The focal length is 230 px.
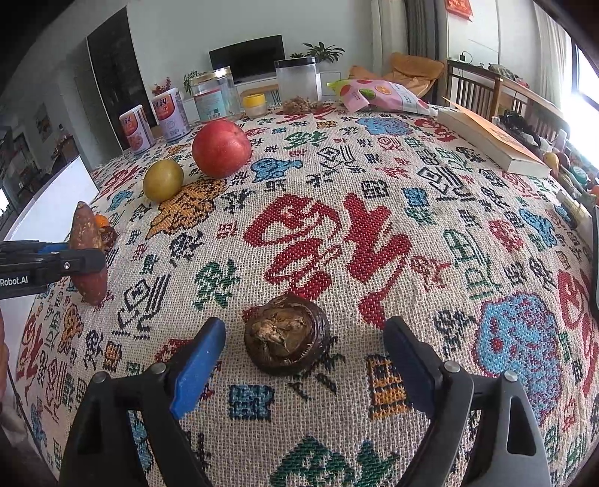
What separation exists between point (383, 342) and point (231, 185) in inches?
8.12

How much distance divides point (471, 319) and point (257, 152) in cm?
28.7

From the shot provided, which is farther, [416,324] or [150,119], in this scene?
[150,119]

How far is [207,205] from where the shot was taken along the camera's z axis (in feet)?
0.677

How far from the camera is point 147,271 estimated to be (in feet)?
0.540

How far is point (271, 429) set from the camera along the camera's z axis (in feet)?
0.291

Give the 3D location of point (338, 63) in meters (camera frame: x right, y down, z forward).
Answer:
(0.404, -2.202, 1.901)

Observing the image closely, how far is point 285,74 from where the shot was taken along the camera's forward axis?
329mm

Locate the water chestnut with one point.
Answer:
(286,333)

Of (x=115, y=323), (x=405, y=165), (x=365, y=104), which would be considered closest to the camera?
(x=115, y=323)

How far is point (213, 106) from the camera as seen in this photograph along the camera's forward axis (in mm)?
361

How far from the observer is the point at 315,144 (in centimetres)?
27.0

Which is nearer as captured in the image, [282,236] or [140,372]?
[140,372]

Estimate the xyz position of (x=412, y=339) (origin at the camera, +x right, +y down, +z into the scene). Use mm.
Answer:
(46, 34, 85)

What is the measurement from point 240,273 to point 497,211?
24.0 centimetres

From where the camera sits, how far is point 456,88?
1.294 meters

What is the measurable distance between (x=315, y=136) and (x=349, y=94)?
149 millimetres

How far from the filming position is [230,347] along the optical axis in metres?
0.119
